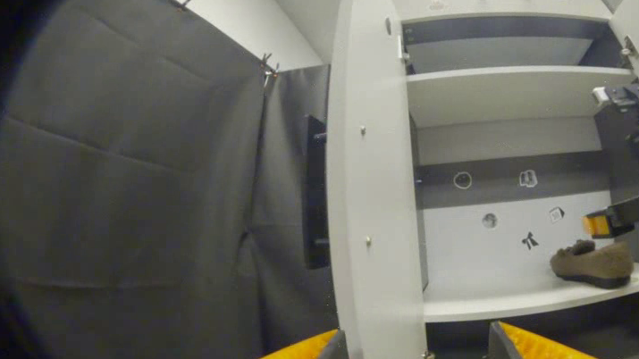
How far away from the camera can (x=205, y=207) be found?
1.039m

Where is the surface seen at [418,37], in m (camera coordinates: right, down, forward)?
(0.207, -0.390, 0.574)

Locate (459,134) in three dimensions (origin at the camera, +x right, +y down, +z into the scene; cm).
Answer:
(35.5, -13.8, 66.3)

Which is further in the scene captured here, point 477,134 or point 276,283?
point 276,283

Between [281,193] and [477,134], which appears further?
[281,193]

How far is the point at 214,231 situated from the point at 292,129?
613mm

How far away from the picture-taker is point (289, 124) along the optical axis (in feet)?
4.322

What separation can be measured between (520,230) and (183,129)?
116.9cm

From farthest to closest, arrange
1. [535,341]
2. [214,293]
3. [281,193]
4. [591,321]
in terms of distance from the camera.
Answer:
[281,193] > [214,293] > [591,321] > [535,341]

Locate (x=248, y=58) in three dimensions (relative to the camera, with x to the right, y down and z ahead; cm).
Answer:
(-43.7, -72.7, 141.1)

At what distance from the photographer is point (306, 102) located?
133.8 centimetres

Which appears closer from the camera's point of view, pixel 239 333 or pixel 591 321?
pixel 591 321

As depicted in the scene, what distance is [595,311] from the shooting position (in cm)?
34.8

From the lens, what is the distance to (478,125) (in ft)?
2.102

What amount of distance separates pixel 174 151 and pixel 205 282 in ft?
1.752

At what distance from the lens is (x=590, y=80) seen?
0.343 m

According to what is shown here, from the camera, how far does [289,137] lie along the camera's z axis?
1290 mm

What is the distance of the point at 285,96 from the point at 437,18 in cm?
99.0

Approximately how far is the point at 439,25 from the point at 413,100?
21.6cm

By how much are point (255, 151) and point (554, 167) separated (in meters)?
1.198

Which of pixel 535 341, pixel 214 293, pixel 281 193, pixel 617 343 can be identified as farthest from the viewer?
pixel 281 193

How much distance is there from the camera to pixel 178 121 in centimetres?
99.4

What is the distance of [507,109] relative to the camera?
1.798 ft
